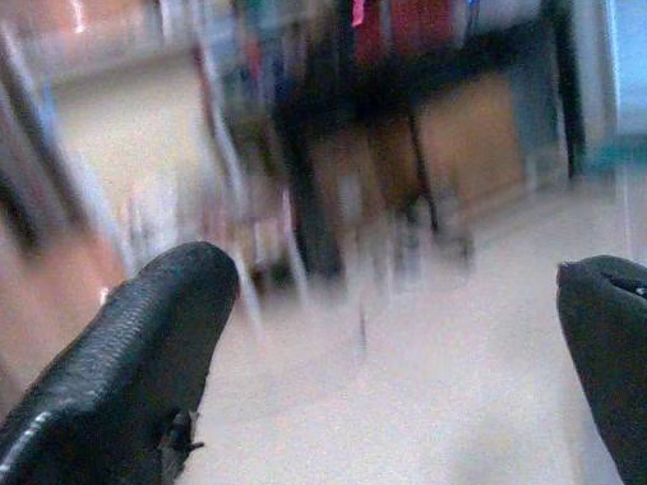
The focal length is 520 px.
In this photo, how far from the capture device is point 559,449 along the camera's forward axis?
0.91 m

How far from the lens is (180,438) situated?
0.08m

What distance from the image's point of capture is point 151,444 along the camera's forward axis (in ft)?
0.22

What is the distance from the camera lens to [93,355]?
0.07 m

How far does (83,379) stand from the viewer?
0.203 ft

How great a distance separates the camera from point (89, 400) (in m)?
0.06

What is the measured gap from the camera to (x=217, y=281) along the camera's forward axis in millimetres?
96

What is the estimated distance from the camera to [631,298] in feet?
0.25
